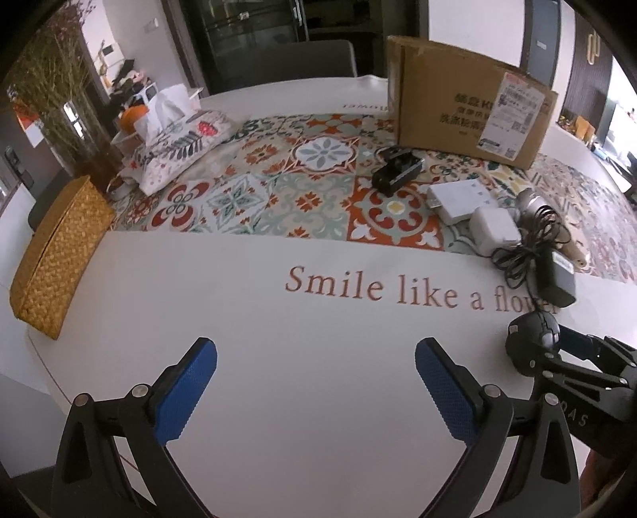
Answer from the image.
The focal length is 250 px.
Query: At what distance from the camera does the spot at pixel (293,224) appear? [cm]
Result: 24.5 cm
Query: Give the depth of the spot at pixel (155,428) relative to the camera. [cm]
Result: 5.3 cm
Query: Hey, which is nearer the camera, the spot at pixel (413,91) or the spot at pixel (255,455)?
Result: The spot at pixel (255,455)
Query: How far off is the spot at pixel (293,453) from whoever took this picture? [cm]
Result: 14.0 cm
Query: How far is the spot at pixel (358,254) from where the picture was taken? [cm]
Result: 21.7 cm
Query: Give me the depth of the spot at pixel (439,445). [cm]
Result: 12.7 cm
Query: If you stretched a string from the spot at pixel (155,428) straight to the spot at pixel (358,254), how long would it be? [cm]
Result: 19.8 cm
